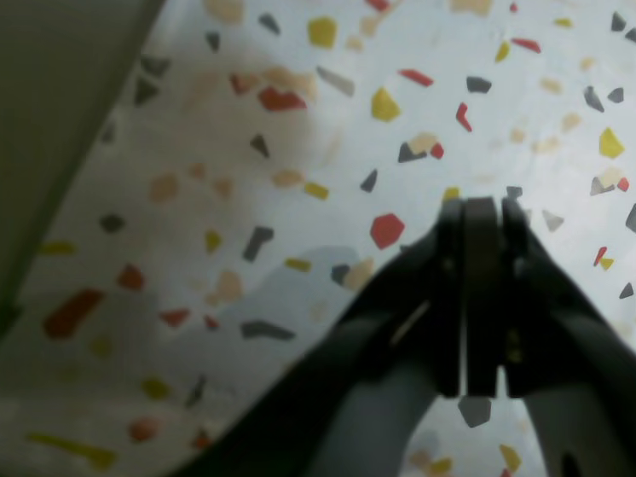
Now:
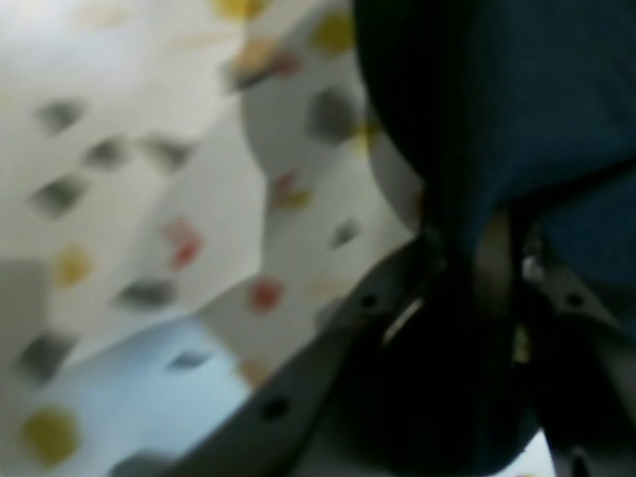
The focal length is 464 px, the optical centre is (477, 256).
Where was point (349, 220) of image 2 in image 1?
[630, 283]
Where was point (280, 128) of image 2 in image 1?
[607, 220]
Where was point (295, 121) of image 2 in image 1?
[616, 218]
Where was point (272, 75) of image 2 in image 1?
[610, 190]
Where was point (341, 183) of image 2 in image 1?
[631, 259]
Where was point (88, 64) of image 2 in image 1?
[528, 170]
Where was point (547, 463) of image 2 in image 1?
out of view
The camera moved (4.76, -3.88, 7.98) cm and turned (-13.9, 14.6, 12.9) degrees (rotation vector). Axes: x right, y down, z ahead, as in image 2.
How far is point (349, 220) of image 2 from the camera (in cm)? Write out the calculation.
In image 1: (630, 283)
Lens distortion: small
Corrected for the turn = (630, 283) rotated by (13.9, -14.6, -12.9) degrees = (498, 150)
Shift in x = 498 − 349 = 149 px
Pixels from centre = 498 − 477 = 21 px
Depth = (focal length × move right − pixels from centre × move ahead) ÷ shift = (464 × 4.76 − 21 × 7.98) ÷ 149 = (2208.64 − 167.58) ÷ 149 = 2041.06 ÷ 149 = 13.7 cm
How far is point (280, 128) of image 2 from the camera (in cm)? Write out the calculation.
In image 1: (607, 220)
Lens distortion: small
Corrected for the turn = (607, 220) rotated by (13.9, -14.6, -12.9) degrees = (465, 90)
Shift in x = 465 − 280 = 185 px
Pixels from centre = 465 − 477 = -12 px
Depth = (focal length × move right − pixels from centre × move ahead) ÷ shift = (464 × 4.76 − (-12) × 7.98) ÷ 185 = (2208.64 − (-95.76)) ÷ 185 = 2304.4 ÷ 185 = 12.5 cm
